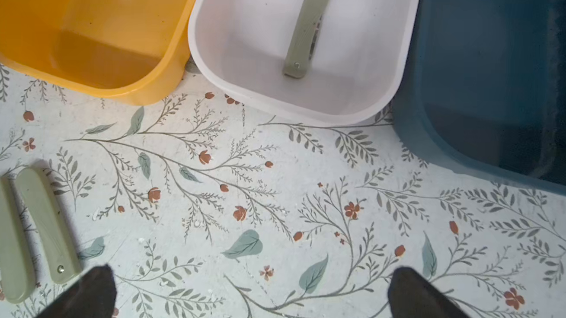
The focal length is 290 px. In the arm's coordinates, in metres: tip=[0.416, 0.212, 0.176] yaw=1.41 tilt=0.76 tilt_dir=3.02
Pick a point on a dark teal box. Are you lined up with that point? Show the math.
Dark teal box: pixel (420, 45)
Where the gripper would land if lowered vertically: (260, 243)
Error right in the picture ~ 0.119 m
Error up in the picture ~ 0.133 m
Picture right, in the arm's axes = (cos(yaw), sin(yaw)) = (cos(1.41), sin(1.41)) = (0.160, 0.987)
Picture up, in the arm's axes = (-sin(yaw), cos(yaw)) = (-0.987, 0.160)
Move = error right * picture right + error up * picture up = 0.119 * (0.160, 0.987) + 0.133 * (-0.987, 0.160) = (-0.112, 0.139) m
New position = tip + move = (0.416, 0.212) + (-0.112, 0.139) = (0.304, 0.351) m
Distance to move = sqrt((-0.112)**2 + 0.139**2) = 0.179 m
Lined up (within 0.02 m)? 0.179 >= 0.02, so no
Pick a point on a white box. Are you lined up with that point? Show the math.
White box: pixel (209, 14)
Where the gripper would land if lowered vertically: (260, 243)
Error right in the picture ~ -0.041 m
Error up in the picture ~ 0.173 m
Picture right, in the arm's axes = (cos(yaw), sin(yaw)) = (cos(1.41), sin(1.41)) = (0.160, 0.987)
Picture up, in the arm's axes = (-sin(yaw), cos(yaw)) = (-0.987, 0.160)
Move = error right * picture right + error up * picture up = -0.041 * (0.160, 0.987) + 0.173 * (-0.987, 0.160) = (-0.177, -0.013) m
New position = tip + move = (0.416, 0.212) + (-0.177, -0.013) = (0.239, 0.199) m
Distance to move = sqrt((-0.177)**2 + (-0.013)**2) = 0.177 m
Lined up (within 0.02 m)? 0.177 >= 0.02, so no
